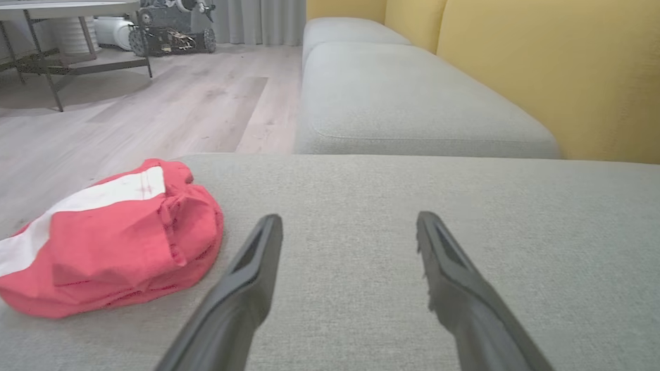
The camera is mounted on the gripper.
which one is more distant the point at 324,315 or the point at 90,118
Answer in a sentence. I'd go with the point at 90,118.
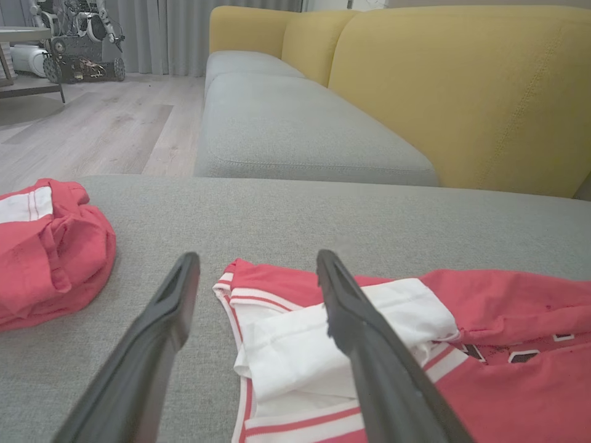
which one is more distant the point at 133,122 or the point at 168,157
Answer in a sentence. I'd go with the point at 133,122.
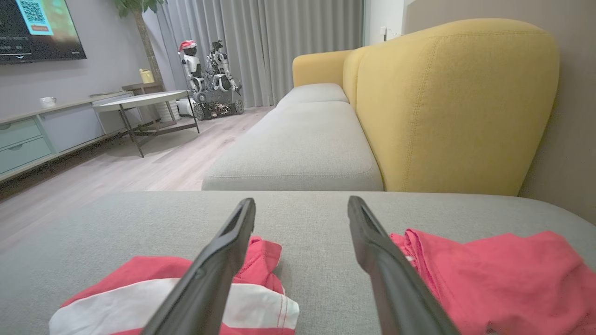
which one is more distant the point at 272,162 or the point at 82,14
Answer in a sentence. I'd go with the point at 82,14.
